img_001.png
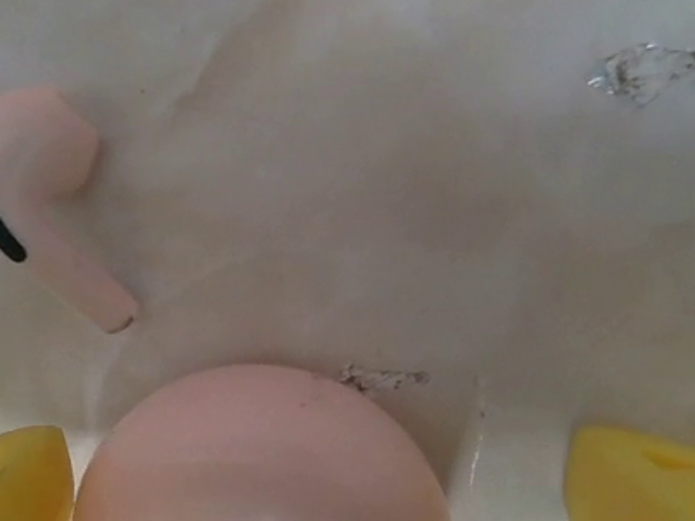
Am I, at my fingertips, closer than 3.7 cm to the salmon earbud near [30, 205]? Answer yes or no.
No.
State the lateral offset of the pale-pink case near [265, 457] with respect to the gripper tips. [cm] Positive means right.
-0.7
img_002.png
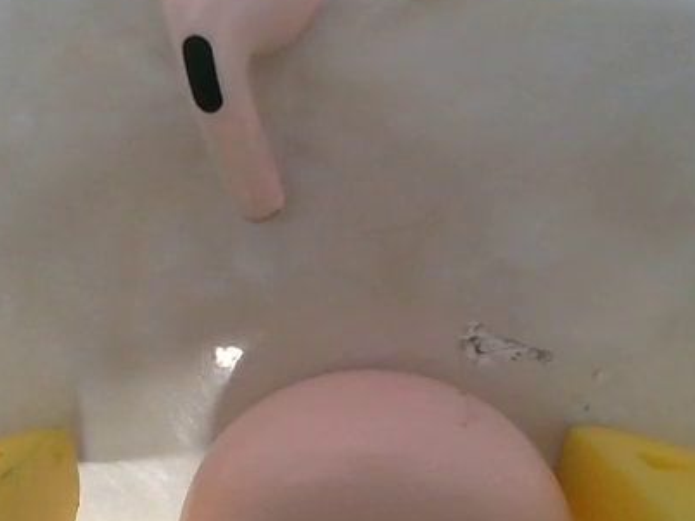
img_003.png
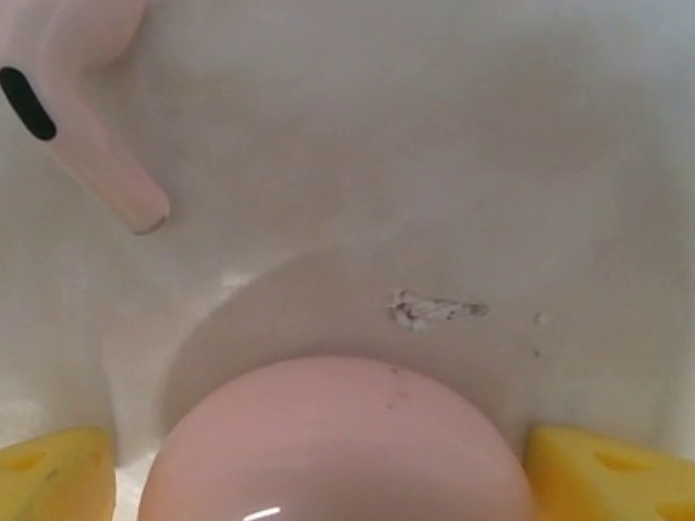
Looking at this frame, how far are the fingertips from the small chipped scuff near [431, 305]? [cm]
2.8
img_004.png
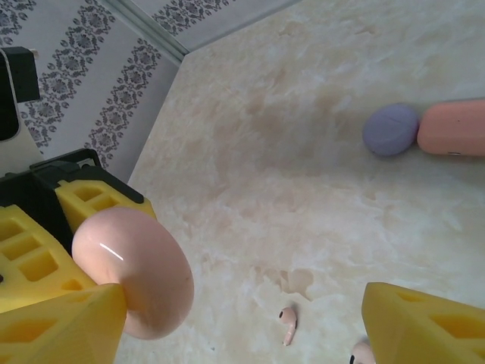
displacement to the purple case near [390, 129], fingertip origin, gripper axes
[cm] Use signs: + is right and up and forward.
[13.4, 0.1, 19.4]
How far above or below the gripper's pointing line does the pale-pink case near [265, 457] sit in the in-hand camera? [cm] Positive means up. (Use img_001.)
0.9
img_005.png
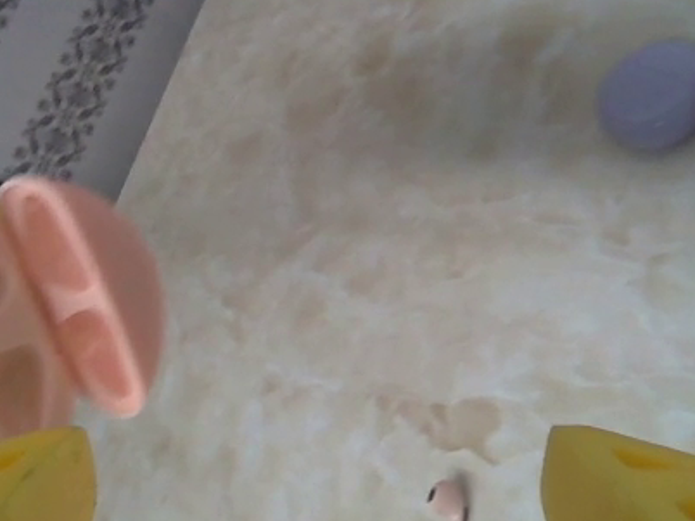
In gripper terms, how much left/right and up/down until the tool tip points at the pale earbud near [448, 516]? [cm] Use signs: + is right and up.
[5.8, -17.7]
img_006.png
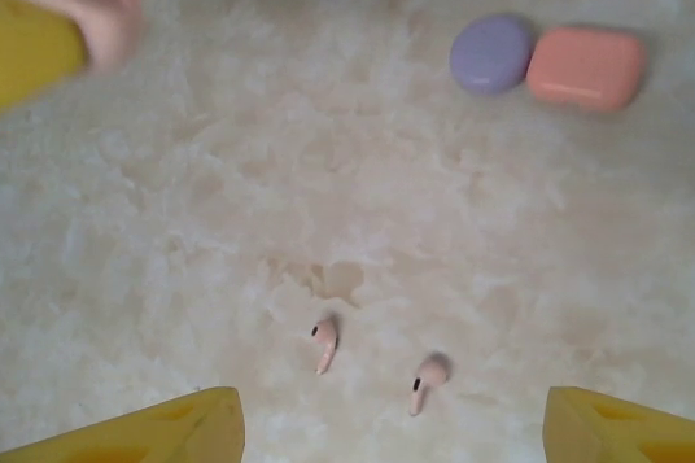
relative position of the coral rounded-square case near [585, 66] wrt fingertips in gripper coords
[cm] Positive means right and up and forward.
[10.7, 2.7, 21.8]
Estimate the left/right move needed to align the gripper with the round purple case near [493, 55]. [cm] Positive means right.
6.2
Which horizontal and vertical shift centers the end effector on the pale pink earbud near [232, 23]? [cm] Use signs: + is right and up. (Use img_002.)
[-0.9, 5.9]
